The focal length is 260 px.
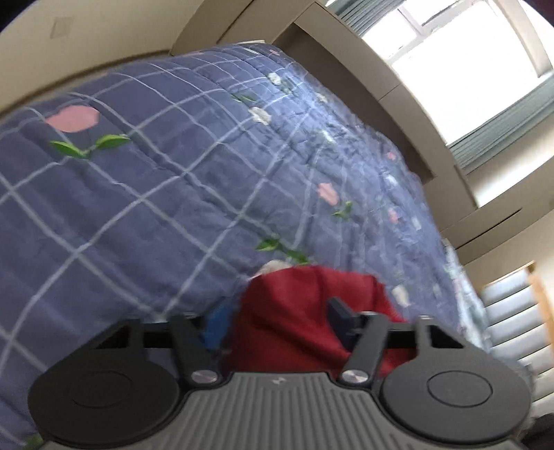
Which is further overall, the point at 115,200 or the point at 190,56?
the point at 190,56

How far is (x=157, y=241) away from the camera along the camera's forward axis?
157 mm

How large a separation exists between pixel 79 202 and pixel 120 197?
1.22 inches

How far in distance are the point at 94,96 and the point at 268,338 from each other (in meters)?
0.257

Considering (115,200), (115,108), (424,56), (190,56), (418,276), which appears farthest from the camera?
(424,56)

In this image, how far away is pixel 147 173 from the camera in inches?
6.83

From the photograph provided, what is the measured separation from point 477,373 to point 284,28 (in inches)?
63.09

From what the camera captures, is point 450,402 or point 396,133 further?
point 396,133

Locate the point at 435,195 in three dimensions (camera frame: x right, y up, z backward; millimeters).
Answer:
(1118, 317, -1606)

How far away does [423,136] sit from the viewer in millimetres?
1366

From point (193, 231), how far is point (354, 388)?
0.158 meters

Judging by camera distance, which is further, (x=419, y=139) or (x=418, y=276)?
(x=419, y=139)

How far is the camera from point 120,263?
0.428ft

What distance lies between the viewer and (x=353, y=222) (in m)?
0.399

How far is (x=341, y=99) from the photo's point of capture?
1487 millimetres

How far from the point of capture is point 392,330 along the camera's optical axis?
0.088 meters

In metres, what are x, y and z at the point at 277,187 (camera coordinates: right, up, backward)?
(-0.005, 0.060, -0.292)

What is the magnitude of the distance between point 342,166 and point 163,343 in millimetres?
494

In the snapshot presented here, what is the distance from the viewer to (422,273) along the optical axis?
20.75 inches

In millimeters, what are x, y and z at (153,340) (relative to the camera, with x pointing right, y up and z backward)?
(-49, -38, -83)

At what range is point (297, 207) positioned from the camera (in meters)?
0.300

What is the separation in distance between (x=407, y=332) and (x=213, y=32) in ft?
5.540

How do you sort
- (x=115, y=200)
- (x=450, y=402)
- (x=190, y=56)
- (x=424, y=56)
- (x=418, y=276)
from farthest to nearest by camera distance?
(x=424, y=56) → (x=418, y=276) → (x=190, y=56) → (x=115, y=200) → (x=450, y=402)
